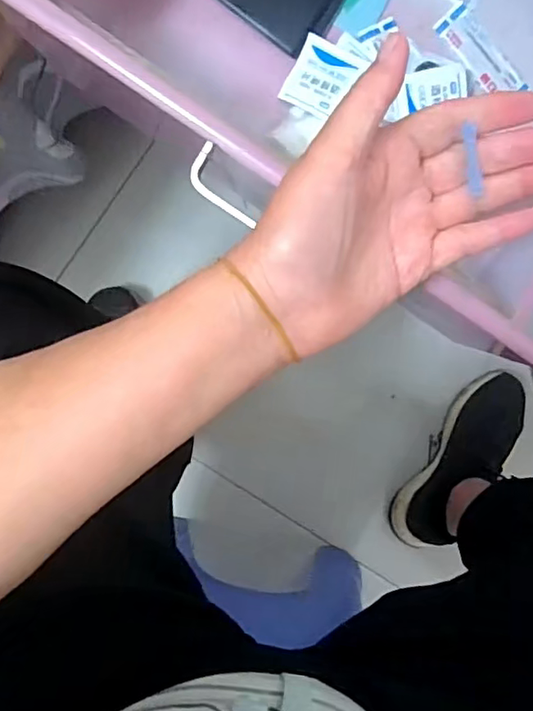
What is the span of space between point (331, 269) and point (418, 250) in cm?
5.5

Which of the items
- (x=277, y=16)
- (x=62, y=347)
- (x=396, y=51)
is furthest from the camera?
(x=277, y=16)

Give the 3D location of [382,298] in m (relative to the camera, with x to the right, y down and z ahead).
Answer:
(0.053, -0.026, 0.253)

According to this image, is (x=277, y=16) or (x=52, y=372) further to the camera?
(x=277, y=16)

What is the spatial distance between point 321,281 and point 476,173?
0.305ft

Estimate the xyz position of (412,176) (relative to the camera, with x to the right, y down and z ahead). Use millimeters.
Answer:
(65, -80, 247)

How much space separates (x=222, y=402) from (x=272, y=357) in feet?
0.10

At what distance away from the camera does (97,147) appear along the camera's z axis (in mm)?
655

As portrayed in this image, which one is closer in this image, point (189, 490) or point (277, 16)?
point (277, 16)

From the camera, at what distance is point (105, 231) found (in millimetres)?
713

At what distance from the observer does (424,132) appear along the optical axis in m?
0.24

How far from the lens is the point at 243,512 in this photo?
72.0 cm

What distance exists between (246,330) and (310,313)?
0.089 ft

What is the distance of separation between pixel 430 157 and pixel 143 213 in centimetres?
52.0

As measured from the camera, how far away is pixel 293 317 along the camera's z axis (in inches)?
8.97

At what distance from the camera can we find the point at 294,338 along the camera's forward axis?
0.769 ft

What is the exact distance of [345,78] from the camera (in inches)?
15.68

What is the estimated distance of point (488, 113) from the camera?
24.1 cm

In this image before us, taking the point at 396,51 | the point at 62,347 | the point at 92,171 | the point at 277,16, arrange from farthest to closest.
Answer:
the point at 92,171, the point at 277,16, the point at 62,347, the point at 396,51

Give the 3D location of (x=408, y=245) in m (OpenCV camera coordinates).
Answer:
(0.065, -0.050, 0.253)

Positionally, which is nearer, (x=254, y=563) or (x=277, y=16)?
(x=277, y=16)

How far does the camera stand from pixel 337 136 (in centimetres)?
21.2

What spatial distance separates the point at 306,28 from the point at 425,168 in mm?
217
